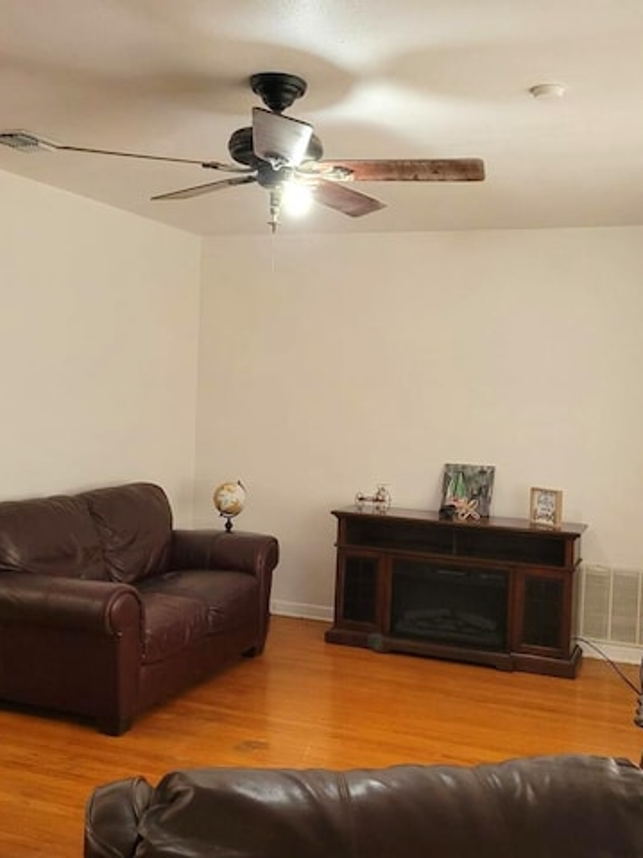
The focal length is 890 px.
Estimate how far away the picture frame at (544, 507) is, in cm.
520.7
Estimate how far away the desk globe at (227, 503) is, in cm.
540.6
